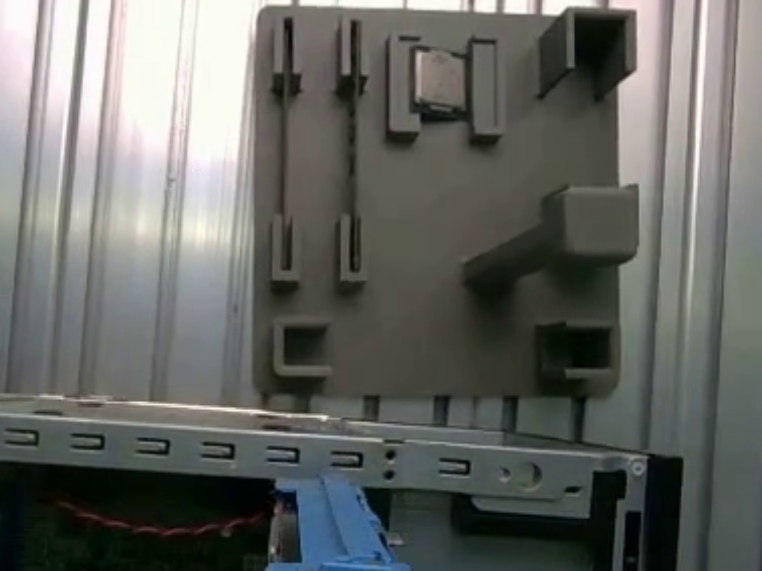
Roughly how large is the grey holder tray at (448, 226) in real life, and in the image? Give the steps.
Actual size ≈ 21.6 cm
Opposite edges: (445, 13), (445, 394)
Size in the image = 394 − 13 = 381 px
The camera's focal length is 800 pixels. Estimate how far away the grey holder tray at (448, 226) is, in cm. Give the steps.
Distance from the camera = focal length × actual size / size in the image = 800 × 21.6 / 381 = 45.4 cm
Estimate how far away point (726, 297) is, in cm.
46.4
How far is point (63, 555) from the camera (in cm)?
42.0
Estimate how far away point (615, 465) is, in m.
0.284
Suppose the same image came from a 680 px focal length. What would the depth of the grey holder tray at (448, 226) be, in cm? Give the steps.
Distance from the camera = focal length × actual size / size in the image = 680 × 21.6 / 381 = 38.6 cm
